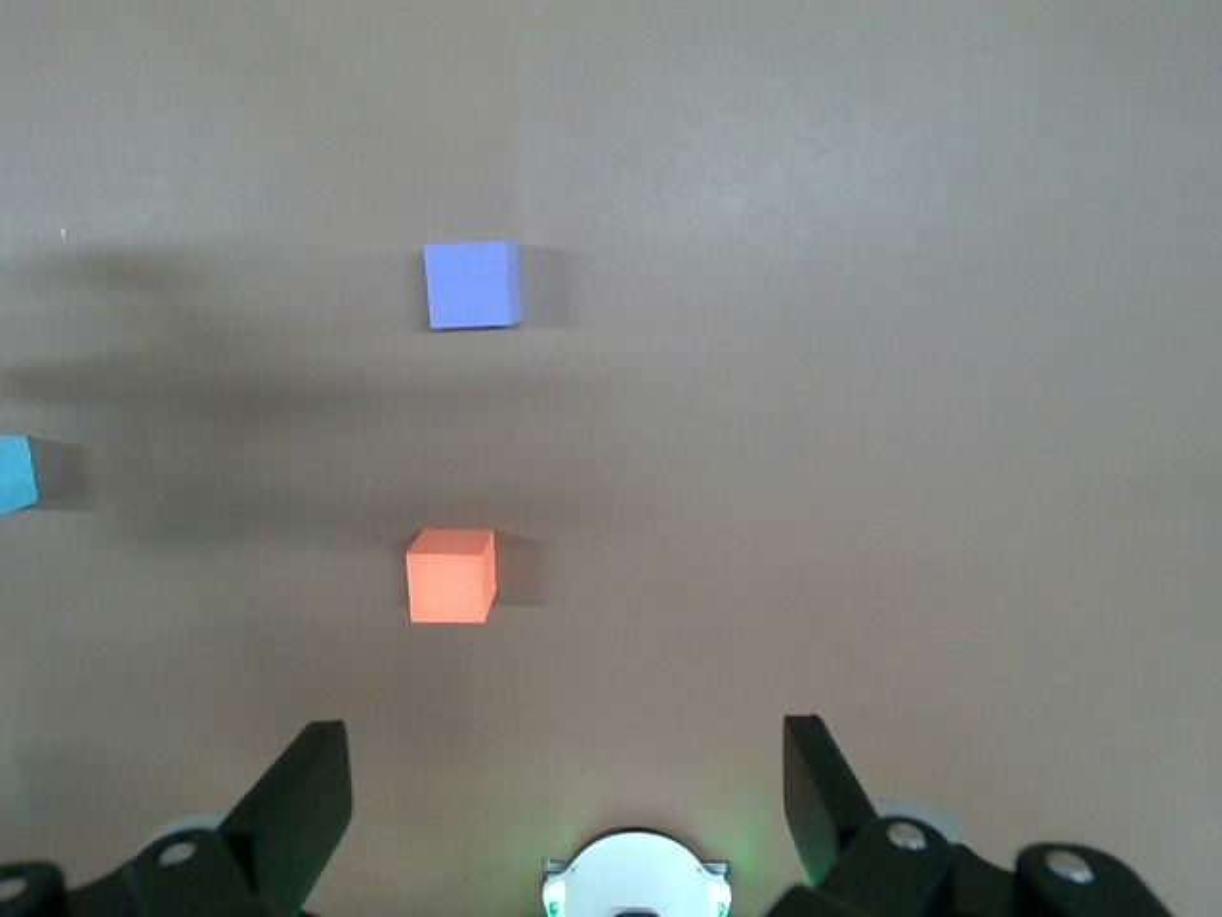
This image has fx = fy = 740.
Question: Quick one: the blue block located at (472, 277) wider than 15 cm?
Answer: No

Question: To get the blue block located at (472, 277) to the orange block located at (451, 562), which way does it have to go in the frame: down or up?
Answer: Down

